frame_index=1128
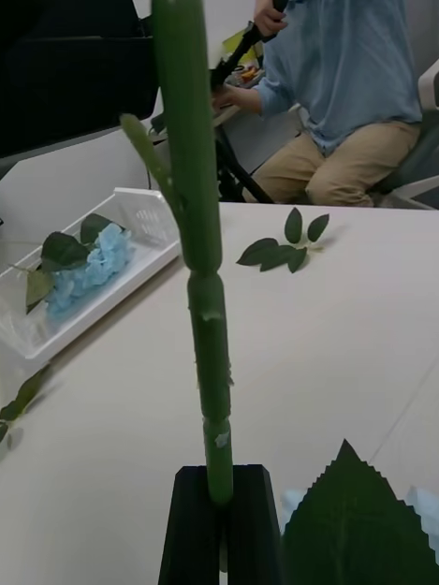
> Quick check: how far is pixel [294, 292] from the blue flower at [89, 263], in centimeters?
40.7
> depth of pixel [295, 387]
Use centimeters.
35.8
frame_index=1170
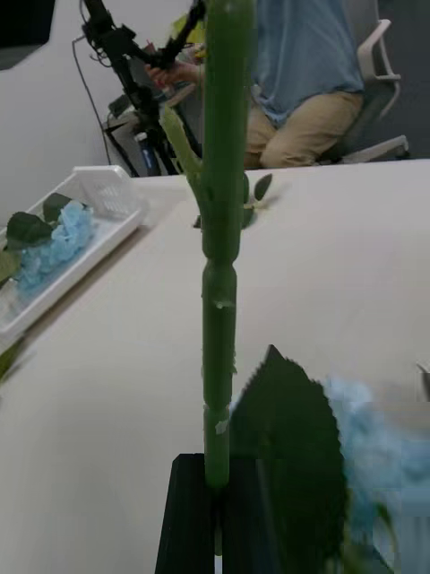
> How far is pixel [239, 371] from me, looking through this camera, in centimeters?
34.2
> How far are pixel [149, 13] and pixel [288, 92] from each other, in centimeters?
150.3
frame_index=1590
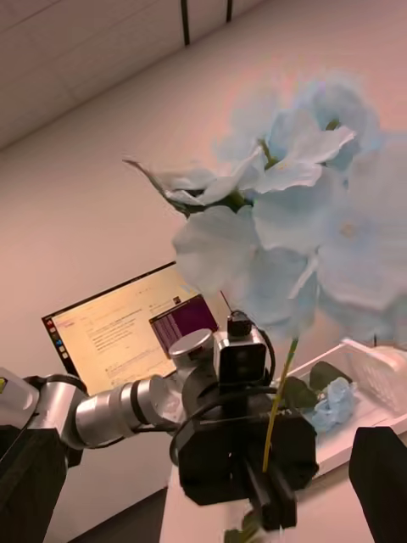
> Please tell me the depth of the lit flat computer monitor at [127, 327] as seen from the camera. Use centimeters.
194.0
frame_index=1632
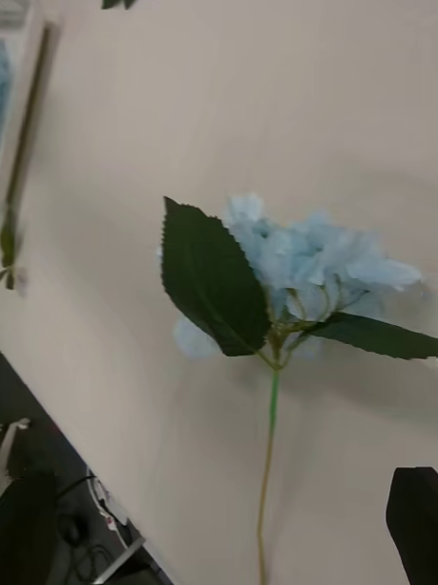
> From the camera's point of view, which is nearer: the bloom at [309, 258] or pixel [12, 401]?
bloom at [309, 258]
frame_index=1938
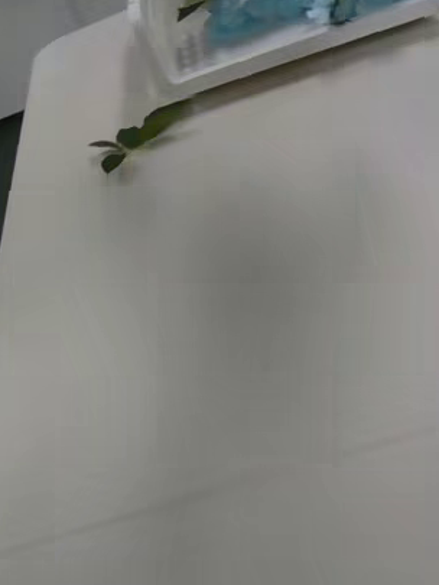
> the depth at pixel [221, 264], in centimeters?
50.0
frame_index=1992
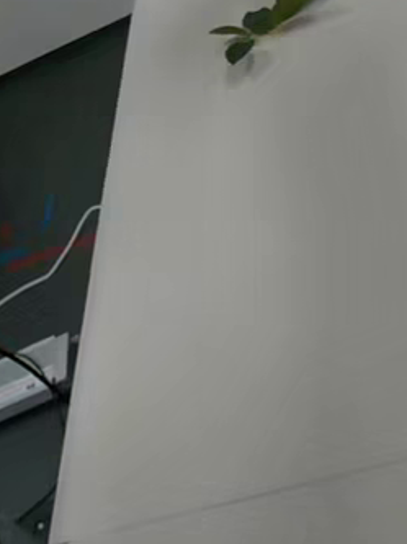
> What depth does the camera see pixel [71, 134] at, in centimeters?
215.8
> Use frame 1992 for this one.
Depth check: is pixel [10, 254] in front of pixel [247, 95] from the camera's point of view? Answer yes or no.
No.
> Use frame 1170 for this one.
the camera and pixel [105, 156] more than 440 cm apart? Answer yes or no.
No.
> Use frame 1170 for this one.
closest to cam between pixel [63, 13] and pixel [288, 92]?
pixel [288, 92]
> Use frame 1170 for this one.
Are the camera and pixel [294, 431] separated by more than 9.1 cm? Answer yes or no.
Yes.
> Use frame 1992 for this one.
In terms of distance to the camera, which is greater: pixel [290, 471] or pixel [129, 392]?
pixel [129, 392]
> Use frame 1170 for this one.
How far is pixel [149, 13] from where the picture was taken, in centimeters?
217.1
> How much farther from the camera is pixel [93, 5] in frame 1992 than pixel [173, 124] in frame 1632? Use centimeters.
202.0
